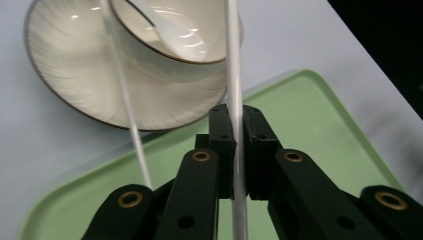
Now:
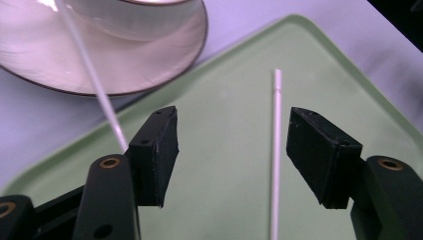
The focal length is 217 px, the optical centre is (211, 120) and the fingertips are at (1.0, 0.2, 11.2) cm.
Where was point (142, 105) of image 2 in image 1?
[163, 140]
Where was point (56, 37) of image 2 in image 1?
[100, 67]
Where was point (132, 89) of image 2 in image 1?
[157, 124]
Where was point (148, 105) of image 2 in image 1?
[167, 140]
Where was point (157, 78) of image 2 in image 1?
[180, 116]
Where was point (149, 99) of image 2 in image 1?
[169, 135]
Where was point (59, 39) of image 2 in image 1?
[102, 69]
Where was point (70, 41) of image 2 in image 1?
[112, 72]
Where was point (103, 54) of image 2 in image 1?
[136, 86]
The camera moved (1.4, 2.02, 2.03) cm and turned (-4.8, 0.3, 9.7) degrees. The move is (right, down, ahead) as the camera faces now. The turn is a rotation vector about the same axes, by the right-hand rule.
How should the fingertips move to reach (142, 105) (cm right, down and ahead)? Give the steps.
Same point in image 1: (163, 140)
Lens distortion: small
With the camera's turn undone = (163, 140) rotated by (4.8, -0.3, -9.7) degrees = (165, 130)
Shift in y = 130 - 105 = 25 px
Pixels from centre = 130 - 120 = 10 px
Depth = (focal length * move down - pixels from centre * move ahead) / shift = (217 * 2.02 - 10 * 2.03) / 25 = (438.34 - 20.3) / 25 = 418.04 / 25 = 16.7 cm
Right of the camera = (x - centre x) * depth / focal length = (142 - 211) * 16.7 / 217 = -5.3 cm
Down from the camera = (y - centre y) * depth / focal length = (105 - 120) * 16.7 / 217 = -1.2 cm
From the fingertips = (right, down, depth) - fingertips = (-5.3, -1.2, 16.7) - (1.0, 0.2, 11.2) = (-6.3, -1.4, 5.5) cm
Between the fingers? no
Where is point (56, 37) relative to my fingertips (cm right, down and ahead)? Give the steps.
Same point in image 1: (100, 67)
Lens distortion: small
With the camera's turn undone = (100, 67) rotated by (4.8, -0.3, -9.7) degrees = (87, 67)
Shift in x = 87 - 56 = 31 px
Pixels from centre = 87 - 211 = -124 px
Depth = (focal length * move right - pixels from centre * move ahead) / shift = (217 * 1.4 - (-124) * 2.03) / 31 = (303.8 - (-251.72)) / 31 = 555.52 / 31 = 17.9 cm
Right of the camera = (x - centre x) * depth / focal length = (56 - 211) * 17.9 / 217 = -12.8 cm
Down from the camera = (y - centre y) * depth / focal length = (37 - 120) * 17.9 / 217 = -6.8 cm
From the fingertips = (right, down, depth) - fingertips = (-12.8, -6.8, 17.9) - (1.0, 0.2, 11.2) = (-13.8, -7.0, 6.7) cm
Between the fingers? no
